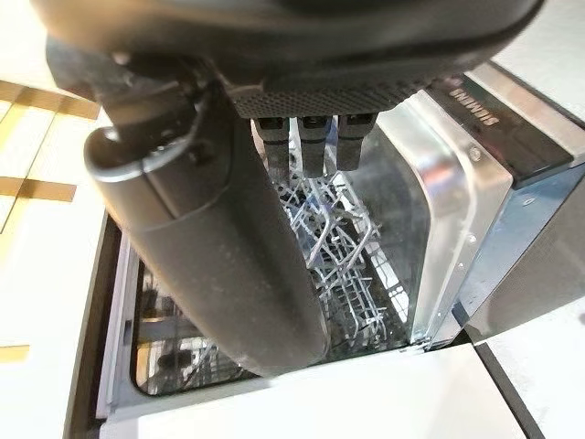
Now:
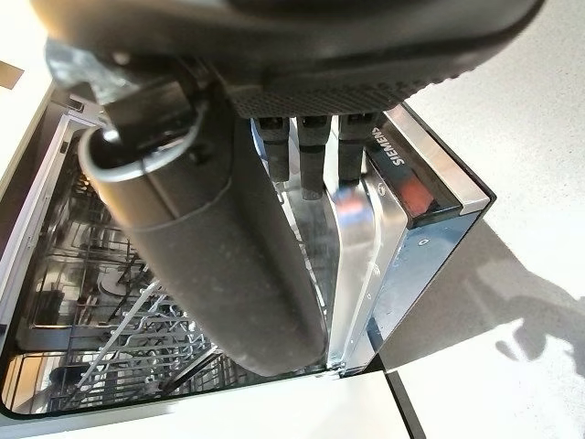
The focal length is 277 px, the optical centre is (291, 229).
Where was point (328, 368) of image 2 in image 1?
[411, 342]
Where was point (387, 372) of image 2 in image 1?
[475, 345]
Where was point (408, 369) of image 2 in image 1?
[496, 341]
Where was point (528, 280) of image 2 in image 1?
out of view
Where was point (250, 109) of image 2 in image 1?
on the gripper
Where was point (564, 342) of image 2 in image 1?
out of view
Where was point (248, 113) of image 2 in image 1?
on the gripper
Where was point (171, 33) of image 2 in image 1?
on the gripper
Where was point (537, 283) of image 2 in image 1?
out of view
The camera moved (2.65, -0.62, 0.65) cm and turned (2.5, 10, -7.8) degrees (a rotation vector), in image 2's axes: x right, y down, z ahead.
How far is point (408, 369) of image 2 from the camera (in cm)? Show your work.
In image 1: (496, 341)
Lens distortion: small
With the camera's turn undone = (496, 341) rotated by (-2.5, -10, 7.8) degrees = (417, 365)
Parallax in x = 417 - 408 = 9 px, too small to triangulate
Depth by eye ~ 73.6 cm
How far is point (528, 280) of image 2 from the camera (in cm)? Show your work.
In image 1: out of view, so can't triangulate
Depth by eye ~ 58.3 cm
